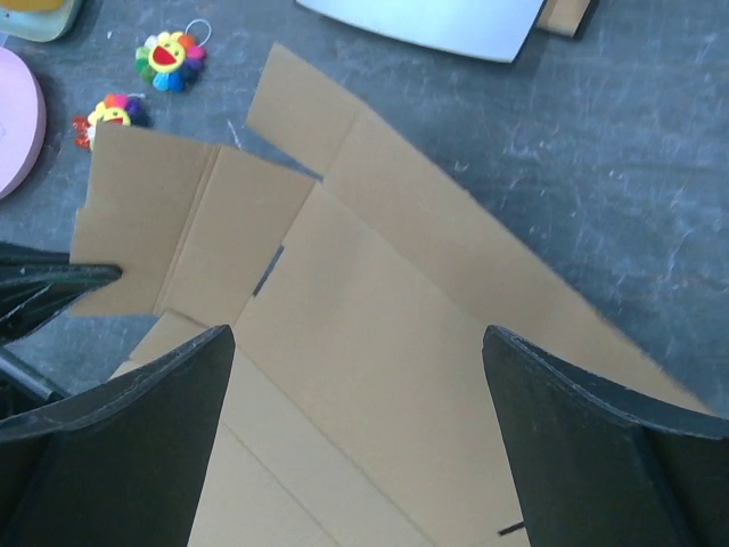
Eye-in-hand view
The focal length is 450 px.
Is it false that the rainbow plush flower @ (168, 63) sits left of the photo's centre? Answer: No.
If the rainbow plush flower @ (168, 63) were slid straight up to the top edge of the photo, would it still be in the left half? Answer: Yes.
